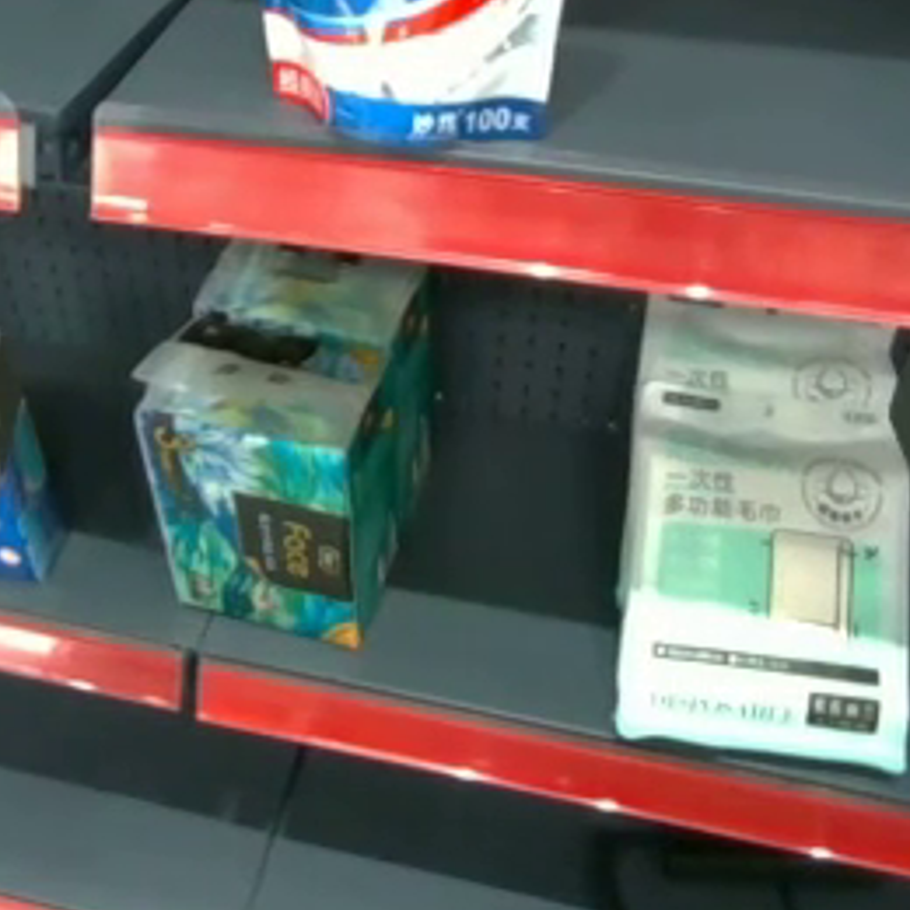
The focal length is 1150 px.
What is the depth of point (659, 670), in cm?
68.2
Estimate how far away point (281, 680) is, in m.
0.71
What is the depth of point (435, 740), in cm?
69.9
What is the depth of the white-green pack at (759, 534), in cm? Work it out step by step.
True span: about 16.8 cm
Endpoints: (628, 527), (907, 544)
Span in the image = sqrt((907 - 628)^2 + (544 - 527)^2) = 280 px
Distance = focal length * true span / span in the image = 1150 * 16.8 / 280 = 69.0 cm
